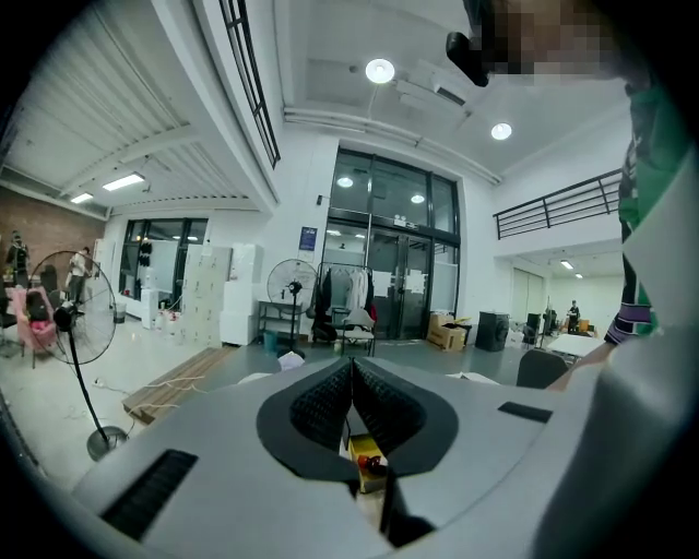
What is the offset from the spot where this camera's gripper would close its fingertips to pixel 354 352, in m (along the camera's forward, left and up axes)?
(2.750, -0.067, -1.300)

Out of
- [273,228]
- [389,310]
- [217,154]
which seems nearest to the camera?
[217,154]

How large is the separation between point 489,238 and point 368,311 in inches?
178.81

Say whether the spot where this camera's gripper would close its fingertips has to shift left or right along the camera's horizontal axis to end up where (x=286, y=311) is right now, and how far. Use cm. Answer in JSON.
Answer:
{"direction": "left", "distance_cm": 107.6}

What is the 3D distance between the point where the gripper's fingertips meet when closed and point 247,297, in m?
2.951

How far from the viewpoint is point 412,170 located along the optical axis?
4.181m

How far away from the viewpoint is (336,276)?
3.480m

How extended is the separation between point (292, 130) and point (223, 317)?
14.654 feet

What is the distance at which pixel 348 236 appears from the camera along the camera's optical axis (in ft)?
12.263

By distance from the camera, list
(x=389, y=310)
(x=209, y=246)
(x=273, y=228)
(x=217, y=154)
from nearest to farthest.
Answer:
1. (x=217, y=154)
2. (x=209, y=246)
3. (x=273, y=228)
4. (x=389, y=310)

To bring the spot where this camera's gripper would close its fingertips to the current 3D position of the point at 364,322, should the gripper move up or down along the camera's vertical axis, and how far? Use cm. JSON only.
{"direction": "down", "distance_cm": 73.1}

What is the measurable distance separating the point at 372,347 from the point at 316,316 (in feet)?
4.085

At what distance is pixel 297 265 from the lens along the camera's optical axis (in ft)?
8.555

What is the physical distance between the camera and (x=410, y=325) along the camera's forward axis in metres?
4.017

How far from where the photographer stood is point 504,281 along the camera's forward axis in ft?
14.280

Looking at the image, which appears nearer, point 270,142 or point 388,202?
point 270,142

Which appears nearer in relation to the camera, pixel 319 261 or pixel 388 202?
pixel 319 261

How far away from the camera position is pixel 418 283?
4.075m

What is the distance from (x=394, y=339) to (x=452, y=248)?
3089mm

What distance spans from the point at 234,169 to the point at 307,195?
177.5 cm

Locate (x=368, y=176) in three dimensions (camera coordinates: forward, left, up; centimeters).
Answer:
(390.4, -47.8, 266.0)

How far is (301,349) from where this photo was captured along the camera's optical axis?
8.885 ft

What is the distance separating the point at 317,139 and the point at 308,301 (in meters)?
3.857

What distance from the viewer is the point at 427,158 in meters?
3.817

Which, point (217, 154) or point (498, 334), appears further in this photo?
point (498, 334)

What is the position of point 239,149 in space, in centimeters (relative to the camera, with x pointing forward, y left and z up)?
(137.8, 125.0, 146.4)

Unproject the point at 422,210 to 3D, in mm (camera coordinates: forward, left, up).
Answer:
(4216, -2004, 1900)
